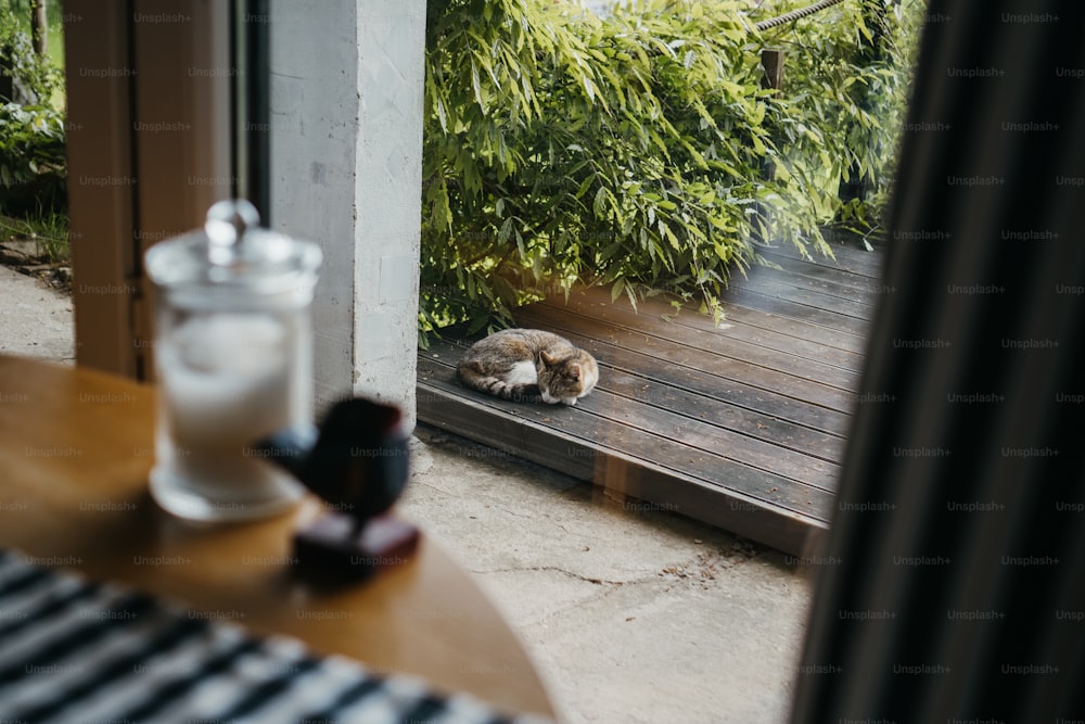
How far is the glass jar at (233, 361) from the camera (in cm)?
63.5
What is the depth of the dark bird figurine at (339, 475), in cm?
60.9
